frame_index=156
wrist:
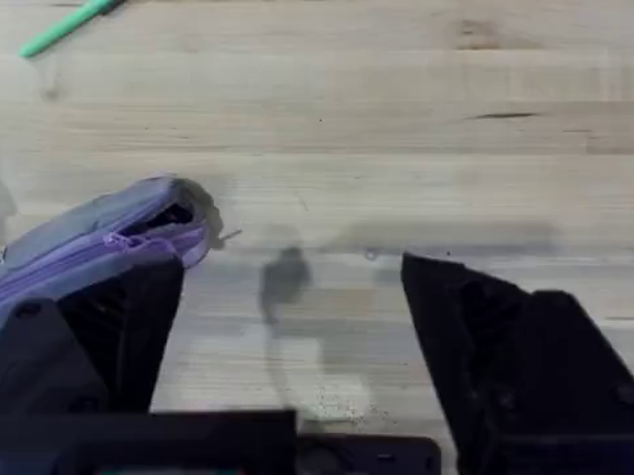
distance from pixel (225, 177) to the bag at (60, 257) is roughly 154 mm
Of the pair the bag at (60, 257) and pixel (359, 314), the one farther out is pixel (359, 314).
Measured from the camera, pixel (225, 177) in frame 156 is 425 mm away.
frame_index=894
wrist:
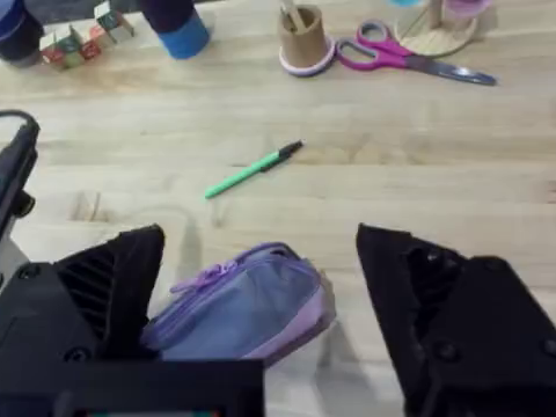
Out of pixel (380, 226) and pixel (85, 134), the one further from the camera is pixel (85, 134).
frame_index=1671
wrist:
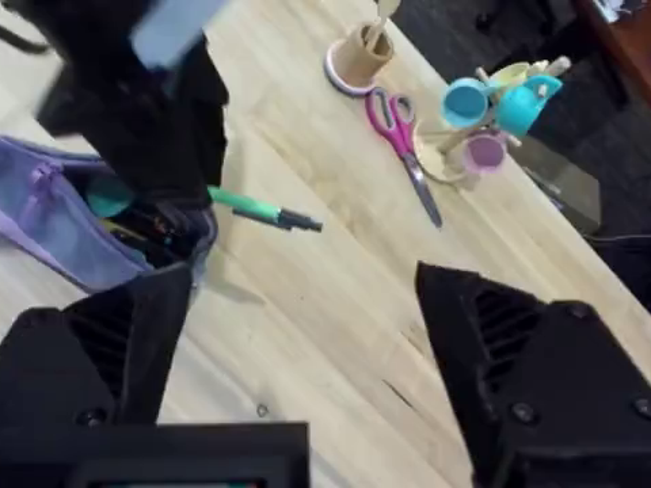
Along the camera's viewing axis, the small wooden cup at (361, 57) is 615 mm out.
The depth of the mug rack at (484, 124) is 631 mm.
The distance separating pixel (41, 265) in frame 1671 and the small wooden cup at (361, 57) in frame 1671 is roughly 431 mm.
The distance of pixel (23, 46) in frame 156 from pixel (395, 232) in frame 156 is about 379 mm.
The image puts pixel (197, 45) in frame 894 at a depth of 666 mm.
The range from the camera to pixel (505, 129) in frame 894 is 495 mm.
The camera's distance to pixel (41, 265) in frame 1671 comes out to 442 mm.
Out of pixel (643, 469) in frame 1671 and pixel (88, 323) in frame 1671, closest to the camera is pixel (643, 469) in frame 1671.
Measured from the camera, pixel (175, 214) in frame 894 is 563 mm away.
